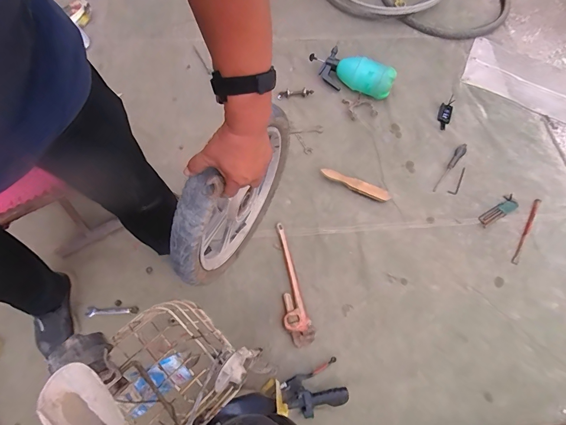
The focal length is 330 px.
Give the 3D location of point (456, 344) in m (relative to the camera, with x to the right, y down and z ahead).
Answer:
(0.531, 0.403, 1.012)

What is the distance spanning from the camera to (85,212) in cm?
102.1

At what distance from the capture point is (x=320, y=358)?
0.968 m

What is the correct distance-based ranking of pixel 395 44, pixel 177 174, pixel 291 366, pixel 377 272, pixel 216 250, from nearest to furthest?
pixel 216 250 < pixel 291 366 < pixel 377 272 < pixel 177 174 < pixel 395 44

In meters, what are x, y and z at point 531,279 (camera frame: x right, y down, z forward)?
(0.812, 0.218, 1.081)

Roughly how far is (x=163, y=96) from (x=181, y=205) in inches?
38.90

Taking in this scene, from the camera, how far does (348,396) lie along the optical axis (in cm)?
91.8

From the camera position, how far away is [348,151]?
1275mm

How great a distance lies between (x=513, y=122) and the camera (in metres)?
1.277

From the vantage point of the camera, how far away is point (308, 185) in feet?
3.889

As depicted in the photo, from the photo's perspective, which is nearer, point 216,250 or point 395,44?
point 216,250

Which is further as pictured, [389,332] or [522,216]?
[522,216]

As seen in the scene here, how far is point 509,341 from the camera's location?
1013mm

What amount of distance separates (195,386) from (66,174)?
41.1 cm

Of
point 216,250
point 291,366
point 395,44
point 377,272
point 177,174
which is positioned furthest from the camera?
point 395,44

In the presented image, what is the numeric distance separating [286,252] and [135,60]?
1.010 m

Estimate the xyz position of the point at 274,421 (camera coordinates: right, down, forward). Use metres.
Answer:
(-0.014, 0.368, 0.582)

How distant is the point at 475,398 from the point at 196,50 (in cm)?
159.5

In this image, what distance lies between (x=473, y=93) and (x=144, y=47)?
53.78 inches

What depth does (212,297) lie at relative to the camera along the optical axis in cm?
105.0

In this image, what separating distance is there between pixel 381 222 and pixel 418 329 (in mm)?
360

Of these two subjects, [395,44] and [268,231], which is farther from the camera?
[395,44]

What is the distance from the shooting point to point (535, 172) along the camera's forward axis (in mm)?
1206
